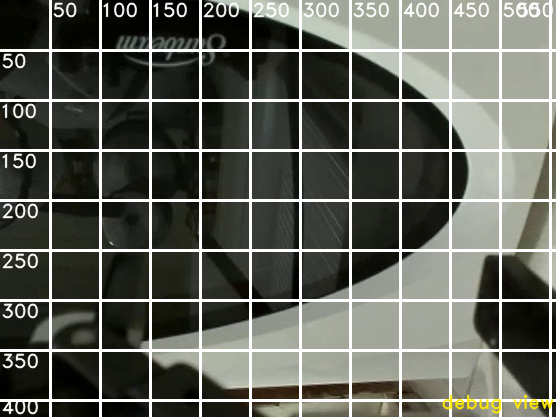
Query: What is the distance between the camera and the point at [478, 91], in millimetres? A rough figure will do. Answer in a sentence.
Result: It's about 308 mm away.
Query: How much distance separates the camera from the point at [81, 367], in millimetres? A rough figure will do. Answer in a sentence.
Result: The point at [81, 367] sits about 102 mm away.
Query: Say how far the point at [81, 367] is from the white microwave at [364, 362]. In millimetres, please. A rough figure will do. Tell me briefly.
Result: Looks like 299 mm.
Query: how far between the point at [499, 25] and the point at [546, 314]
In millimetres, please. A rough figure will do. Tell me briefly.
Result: Around 201 mm.
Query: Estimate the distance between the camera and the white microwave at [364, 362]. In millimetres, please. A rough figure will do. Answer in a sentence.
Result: It's 382 mm away.
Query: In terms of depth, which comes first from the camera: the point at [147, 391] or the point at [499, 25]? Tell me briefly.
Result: Looks like the point at [147, 391].
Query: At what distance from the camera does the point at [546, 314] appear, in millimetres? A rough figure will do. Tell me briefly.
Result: Approximately 138 mm.
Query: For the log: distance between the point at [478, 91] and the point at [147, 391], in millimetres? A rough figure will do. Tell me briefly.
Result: Roughly 259 mm.
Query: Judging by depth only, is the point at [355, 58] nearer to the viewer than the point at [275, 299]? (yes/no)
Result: yes
